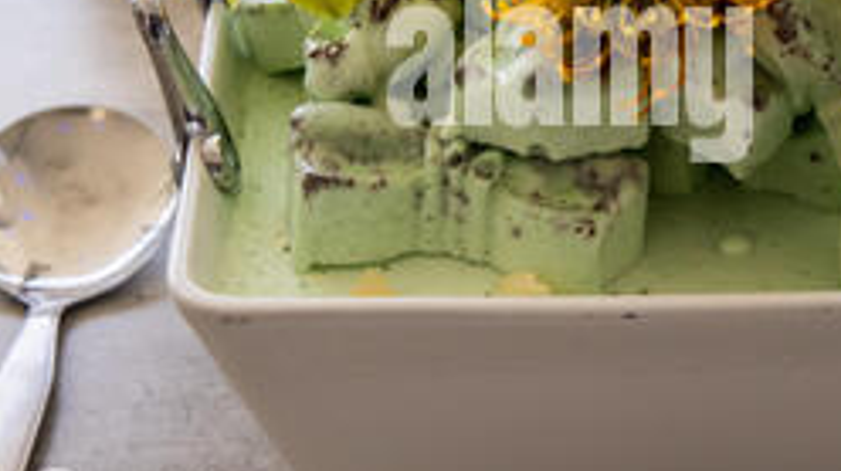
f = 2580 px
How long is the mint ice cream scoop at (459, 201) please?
3.6 inches
